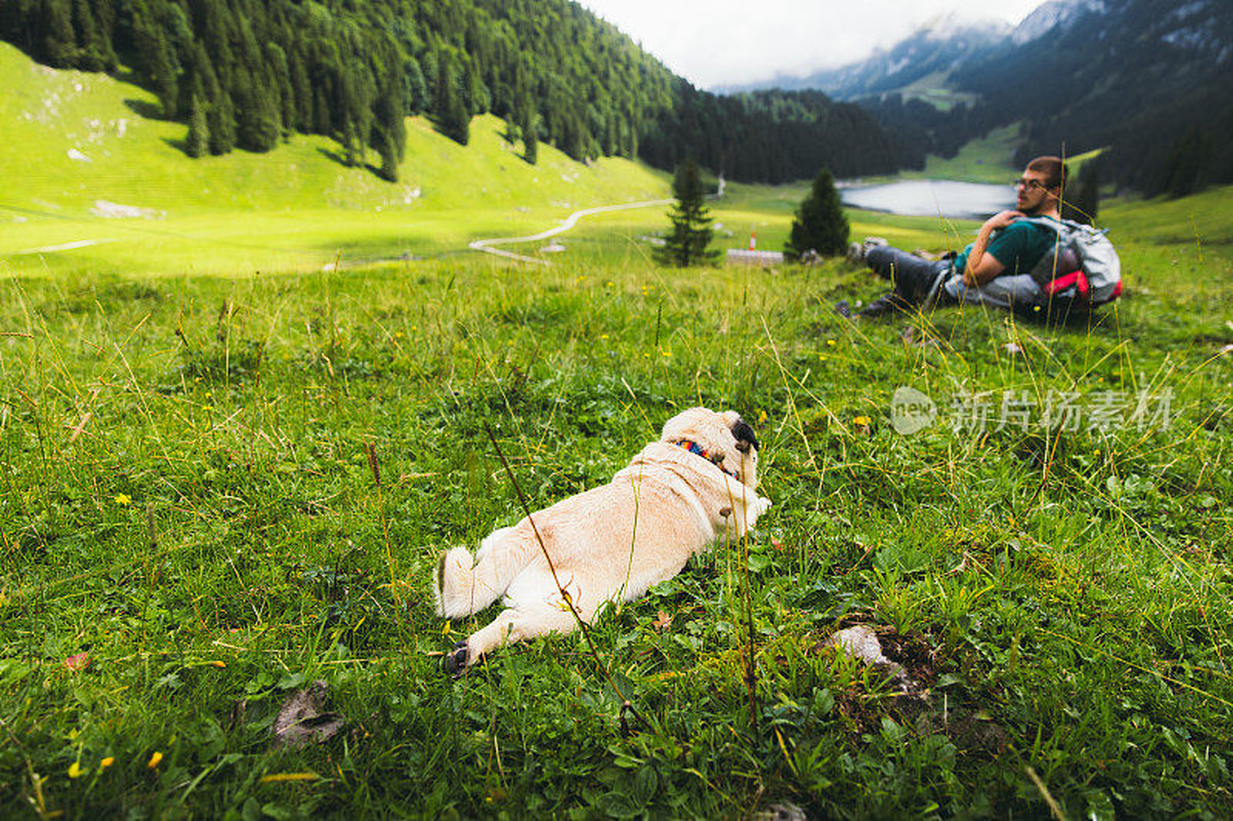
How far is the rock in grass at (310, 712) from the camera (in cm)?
204.1
